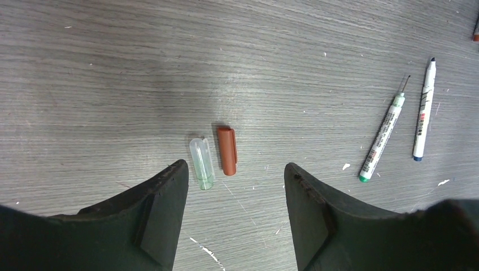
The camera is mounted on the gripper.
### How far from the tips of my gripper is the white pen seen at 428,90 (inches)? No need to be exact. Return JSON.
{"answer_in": 10}

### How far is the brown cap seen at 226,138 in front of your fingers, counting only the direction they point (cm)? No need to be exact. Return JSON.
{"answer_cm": 4}

